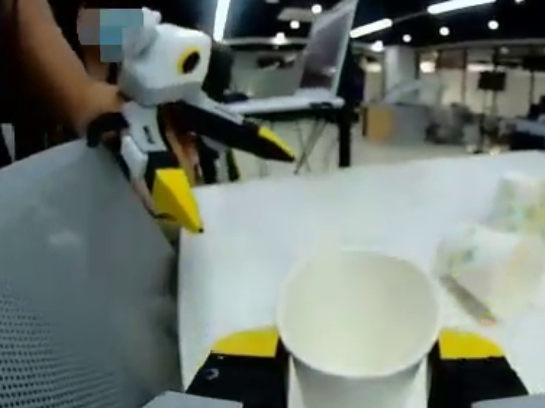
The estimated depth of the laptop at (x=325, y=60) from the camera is 667 millimeters.
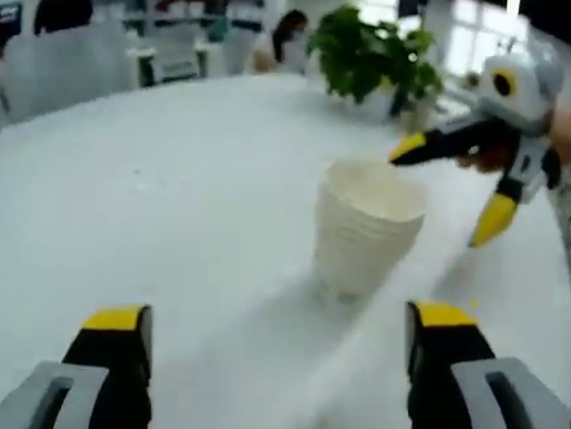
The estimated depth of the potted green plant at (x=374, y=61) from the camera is 559 millimeters.
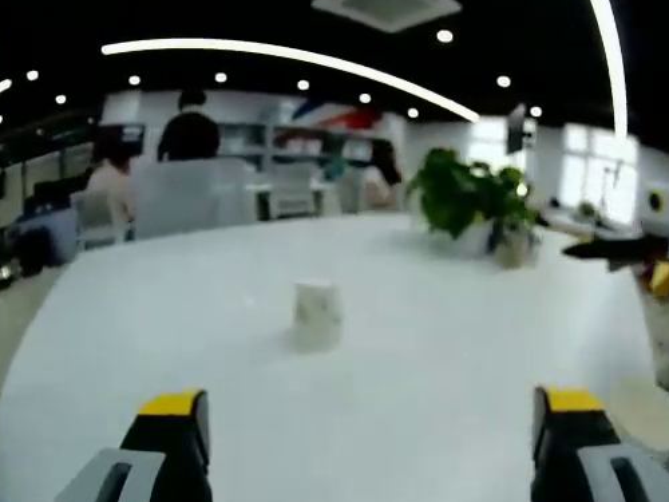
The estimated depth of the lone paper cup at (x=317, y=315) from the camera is 317 millimeters.
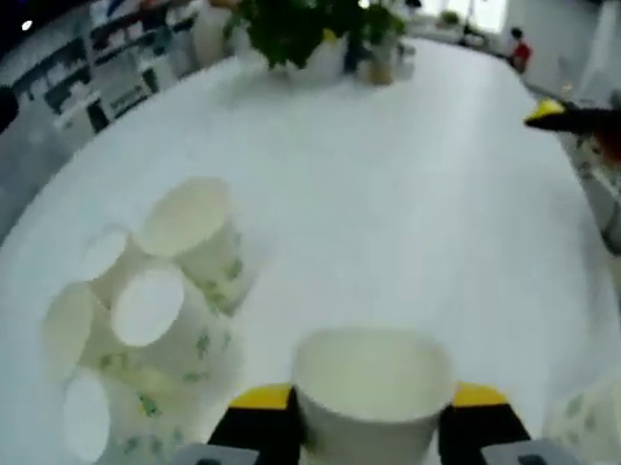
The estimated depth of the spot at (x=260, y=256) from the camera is 247 millimeters.
